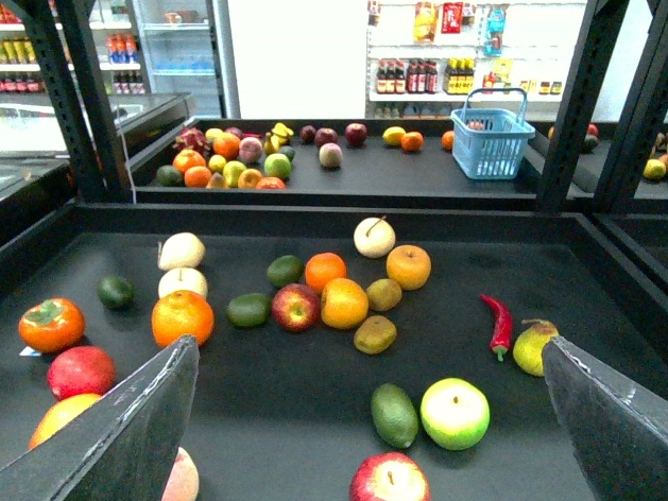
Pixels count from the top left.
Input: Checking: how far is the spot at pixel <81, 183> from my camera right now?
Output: approx. 995 mm
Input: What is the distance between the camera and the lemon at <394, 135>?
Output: approx. 1730 mm
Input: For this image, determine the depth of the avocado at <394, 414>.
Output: approx. 521 mm
